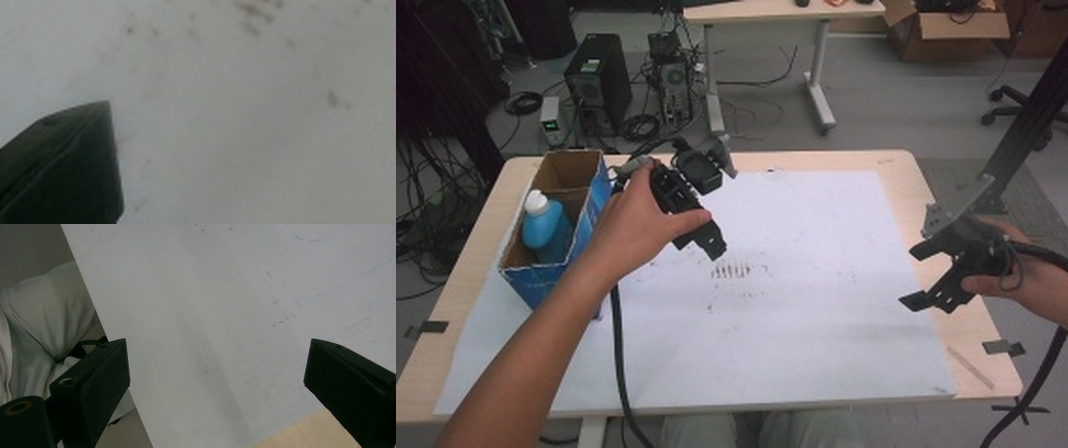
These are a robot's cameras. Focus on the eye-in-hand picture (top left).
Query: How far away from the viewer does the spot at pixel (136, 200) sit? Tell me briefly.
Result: Measured from the camera, the spot at pixel (136, 200) is 33.5cm away.
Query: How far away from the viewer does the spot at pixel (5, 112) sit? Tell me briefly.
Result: Measured from the camera, the spot at pixel (5, 112) is 35.6cm away.
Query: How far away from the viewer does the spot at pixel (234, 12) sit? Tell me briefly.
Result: Measured from the camera, the spot at pixel (234, 12) is 31.3cm away.
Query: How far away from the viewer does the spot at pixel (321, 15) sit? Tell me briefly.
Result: Measured from the camera, the spot at pixel (321, 15) is 29.9cm away.
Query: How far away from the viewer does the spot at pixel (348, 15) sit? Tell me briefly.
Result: Measured from the camera, the spot at pixel (348, 15) is 29.5cm away.
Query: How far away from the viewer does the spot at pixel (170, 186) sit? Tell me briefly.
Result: Measured from the camera, the spot at pixel (170, 186) is 32.9cm away.
